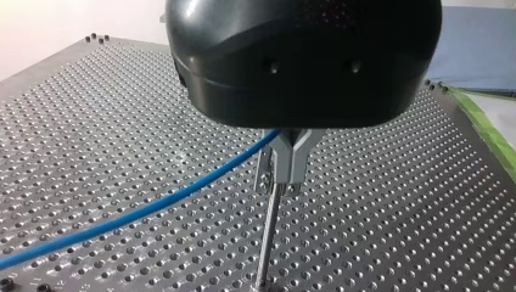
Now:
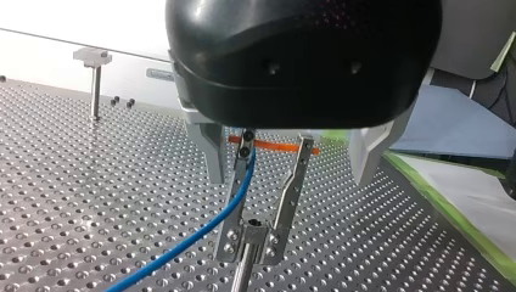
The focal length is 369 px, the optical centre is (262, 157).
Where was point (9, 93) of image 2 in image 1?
[113, 51]
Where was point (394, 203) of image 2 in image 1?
[448, 146]
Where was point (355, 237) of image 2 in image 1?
[397, 177]
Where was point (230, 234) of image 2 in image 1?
[263, 176]
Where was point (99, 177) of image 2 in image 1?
[186, 124]
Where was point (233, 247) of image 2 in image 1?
[265, 185]
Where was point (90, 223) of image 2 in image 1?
[182, 161]
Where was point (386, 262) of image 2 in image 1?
[421, 199]
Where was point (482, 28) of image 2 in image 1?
out of view
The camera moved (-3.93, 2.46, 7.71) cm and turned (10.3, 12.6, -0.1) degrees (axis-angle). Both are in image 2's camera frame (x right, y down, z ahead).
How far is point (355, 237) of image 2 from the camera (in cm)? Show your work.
In image 1: (397, 177)
Lens distortion: small
With the camera's turn undone = (397, 177) rotated by (-10.3, -12.6, 0.1) degrees = (313, 242)
Disparity in x = 313 − 355 = -42 px
Pixels from centre = 313 − 262 = 51 px
Depth = (focal length × move right − pixels from centre × move ahead) / disparity = (369 × (-3.93) − 51 × 7.71) / (-42) = (-1450.17 − 393.21) / (-42) = -1843.38 / (-42) = 43.9 cm
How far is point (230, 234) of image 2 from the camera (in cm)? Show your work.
In image 1: (263, 176)
Lens distortion: small
With the camera's turn undone = (263, 176) rotated by (-10.3, -12.6, 0.1) degrees = (179, 245)
Disparity in x = 179 − 230 = -51 px
Pixels from centre = 179 − 262 = -83 px
Depth = (focal length × move right − pixels from centre × move ahead) / disparity = (369 × (-3.93) − (-83) × 7.71) / (-51) = (-1450.17 − (-639.93)) / (-51) = -810.24 / (-51) = 15.9 cm
